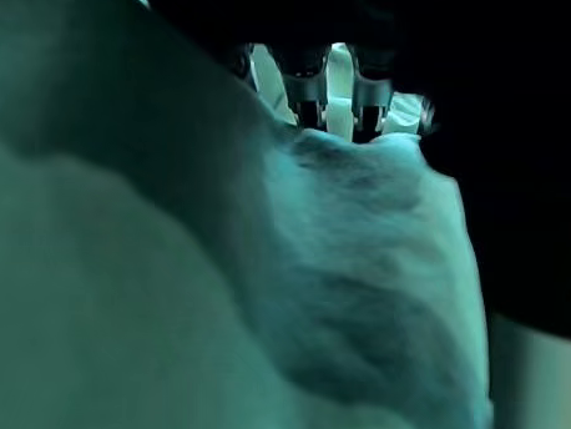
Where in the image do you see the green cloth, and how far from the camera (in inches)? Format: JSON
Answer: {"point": [140, 313], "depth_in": 3}
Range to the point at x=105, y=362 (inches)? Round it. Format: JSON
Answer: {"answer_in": 3}
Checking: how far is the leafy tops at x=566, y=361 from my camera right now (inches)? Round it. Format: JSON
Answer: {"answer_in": null}
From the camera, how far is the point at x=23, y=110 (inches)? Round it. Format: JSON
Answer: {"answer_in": 4}
